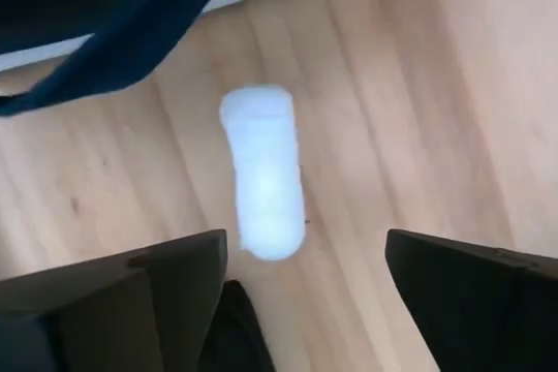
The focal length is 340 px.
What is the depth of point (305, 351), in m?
0.172
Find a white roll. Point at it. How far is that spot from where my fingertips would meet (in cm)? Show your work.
Where the fingertips would meet: at (310, 247), depth ≈ 11.0 cm
White roll: at (257, 115), depth ≈ 14.7 cm
Forward = object depth − fingertip depth = 14.7 − 11.0 = 3.7 cm
Right of the fingertips ≈ -2.0 cm
Down from the fingertips ≈ -5.1 cm
Total distance = √(forward² + right² + down²) = √(3.7² + (-2.0)² + (-5.1)²) = 6.6 cm
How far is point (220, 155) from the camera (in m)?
0.163
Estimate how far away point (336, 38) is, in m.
0.154
